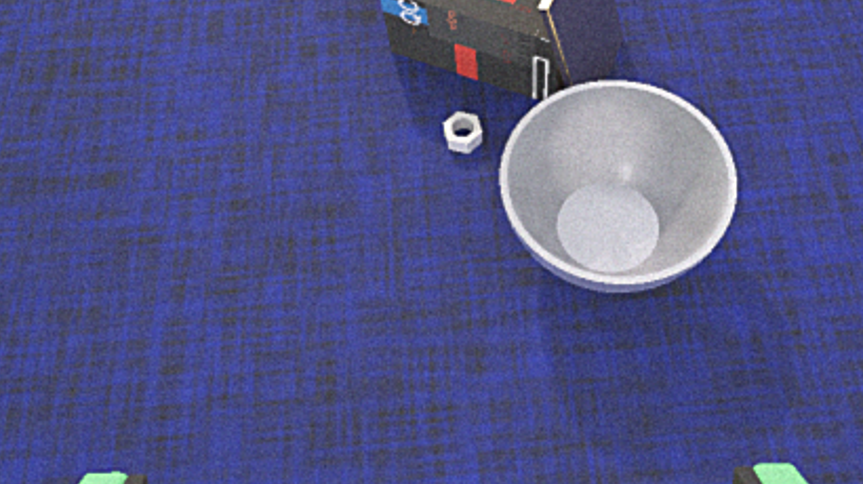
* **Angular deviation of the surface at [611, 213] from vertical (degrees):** 90°
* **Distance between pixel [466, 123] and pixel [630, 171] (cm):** 8 cm
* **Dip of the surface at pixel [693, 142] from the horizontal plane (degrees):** 74°
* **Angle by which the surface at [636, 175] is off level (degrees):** 50°
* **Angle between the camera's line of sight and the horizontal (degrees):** 64°
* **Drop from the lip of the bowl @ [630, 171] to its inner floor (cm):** 4 cm
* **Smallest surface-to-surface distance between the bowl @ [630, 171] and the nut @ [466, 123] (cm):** 4 cm
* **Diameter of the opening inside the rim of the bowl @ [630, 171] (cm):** 9 cm
